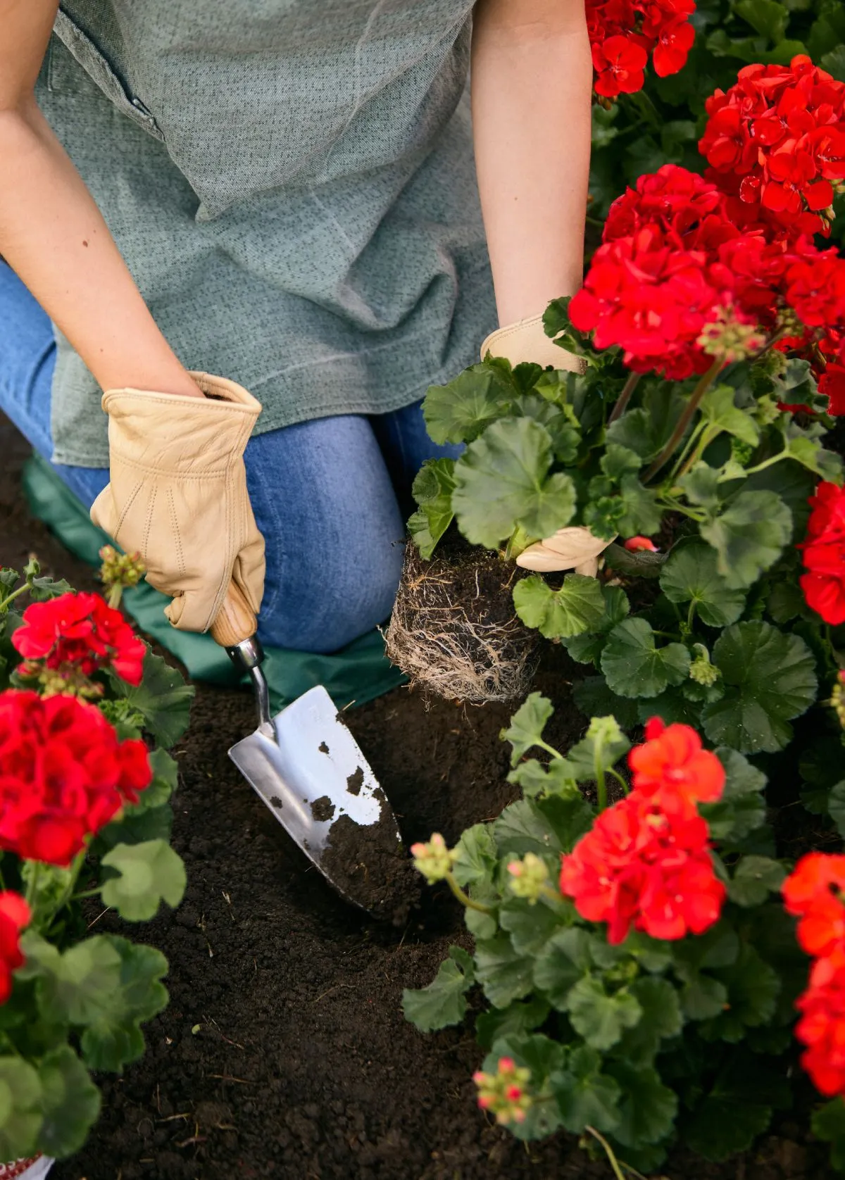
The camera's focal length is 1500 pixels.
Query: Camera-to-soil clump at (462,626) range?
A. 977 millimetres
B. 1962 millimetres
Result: A
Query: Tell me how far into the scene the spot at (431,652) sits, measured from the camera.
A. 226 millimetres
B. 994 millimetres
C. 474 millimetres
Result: B
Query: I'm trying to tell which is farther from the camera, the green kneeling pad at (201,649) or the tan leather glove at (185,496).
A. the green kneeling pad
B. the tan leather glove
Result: A
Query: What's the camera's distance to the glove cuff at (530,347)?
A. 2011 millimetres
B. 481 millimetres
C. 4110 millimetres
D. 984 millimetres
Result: D
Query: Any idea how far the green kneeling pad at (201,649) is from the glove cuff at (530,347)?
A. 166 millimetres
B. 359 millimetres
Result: B
